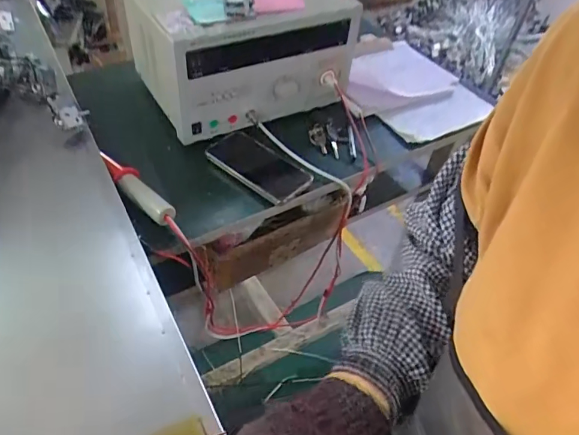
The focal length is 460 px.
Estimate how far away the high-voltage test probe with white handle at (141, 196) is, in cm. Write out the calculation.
Opposite edges: (123, 174), (173, 218)
Real span ≈ 9.2 cm
Apparent span = sqrt((173 - 123)^2 + (218 - 174)^2) = 67 px
Distance = focal length * real span / apparent span = 460 * 9.2 / 67 = 63.2 cm
